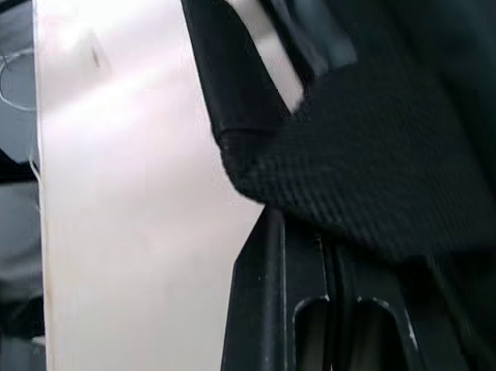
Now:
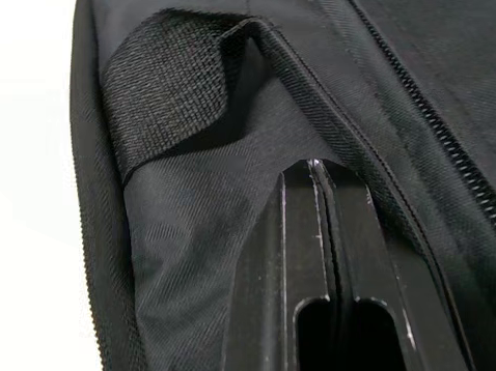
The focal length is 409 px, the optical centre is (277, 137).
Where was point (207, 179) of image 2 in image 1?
out of view
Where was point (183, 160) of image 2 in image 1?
out of view
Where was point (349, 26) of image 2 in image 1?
out of view
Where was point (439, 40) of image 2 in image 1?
out of view
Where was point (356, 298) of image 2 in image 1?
on the gripper
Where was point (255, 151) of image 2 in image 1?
out of view
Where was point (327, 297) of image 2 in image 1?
on the gripper
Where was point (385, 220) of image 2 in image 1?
on the gripper
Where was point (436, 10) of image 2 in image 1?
out of view
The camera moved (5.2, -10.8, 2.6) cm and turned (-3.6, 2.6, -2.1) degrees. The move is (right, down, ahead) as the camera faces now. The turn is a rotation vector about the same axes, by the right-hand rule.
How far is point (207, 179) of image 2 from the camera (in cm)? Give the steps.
In image 1: out of view, so can't triangulate
Depth ≈ 10.7 cm
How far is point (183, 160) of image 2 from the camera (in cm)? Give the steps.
In image 1: out of view, so can't triangulate
Depth ≈ 11.0 cm
